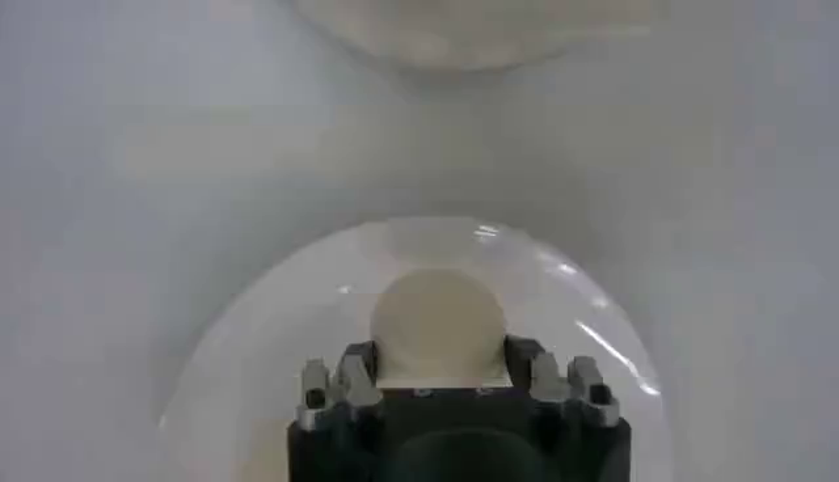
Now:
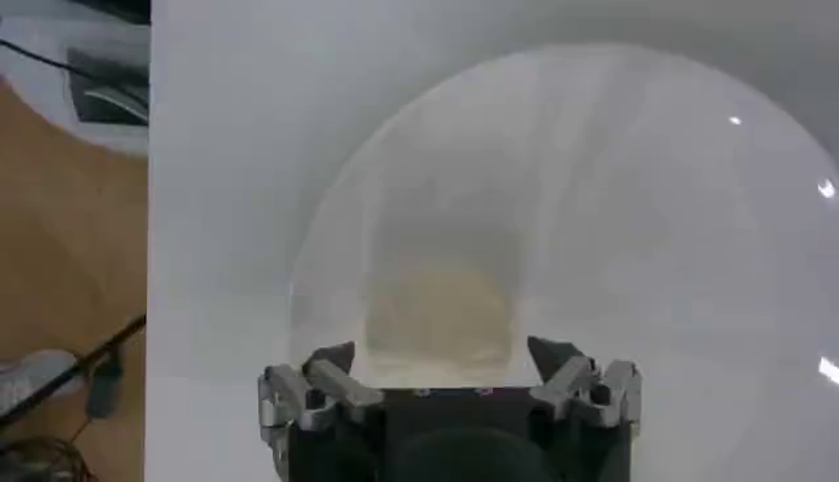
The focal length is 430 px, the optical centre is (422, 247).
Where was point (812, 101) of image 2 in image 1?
[582, 226]
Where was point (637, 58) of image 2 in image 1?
[432, 224]
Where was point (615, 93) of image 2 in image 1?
[421, 253]
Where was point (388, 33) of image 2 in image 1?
[222, 222]
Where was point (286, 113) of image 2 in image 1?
[134, 305]
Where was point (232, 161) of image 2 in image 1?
[83, 359]
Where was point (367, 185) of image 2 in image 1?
[217, 367]
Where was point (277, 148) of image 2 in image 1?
[129, 339]
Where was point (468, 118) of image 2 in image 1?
[300, 292]
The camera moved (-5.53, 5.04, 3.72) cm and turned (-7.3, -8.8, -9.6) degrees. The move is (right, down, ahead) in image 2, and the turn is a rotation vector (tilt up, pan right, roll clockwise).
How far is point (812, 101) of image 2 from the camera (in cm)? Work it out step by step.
Match in image 1: (582, 226)
Lens distortion: small
Corrected for the turn = (582, 226) rotated by (7.3, 8.8, 9.6) degrees = (671, 202)
Shift in x = 671 - 812 = -141 px
Pixels from centre = 671 - 422 = 249 px
Depth = (focal length * move right - pixels from centre * move ahead) / shift = (430 * (-5.53) - 249 * 3.72) / (-141) = (-2377.9 - 926.28) / (-141) = -3304.18 / (-141) = 23.4 cm
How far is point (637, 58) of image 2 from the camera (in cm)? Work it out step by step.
Match in image 1: (432, 224)
Lens distortion: small
Corrected for the turn = (432, 224) rotated by (7.3, 8.8, 9.6) degrees = (508, 175)
Shift in x = 508 - 637 = -129 px
Pixels from centre = 508 - 422 = 86 px
Depth = (focal length * move right - pixels from centre * move ahead) / shift = (430 * (-5.53) - 86 * 3.72) / (-129) = (-2377.9 - 319.92) / (-129) = -2697.82 / (-129) = 20.9 cm
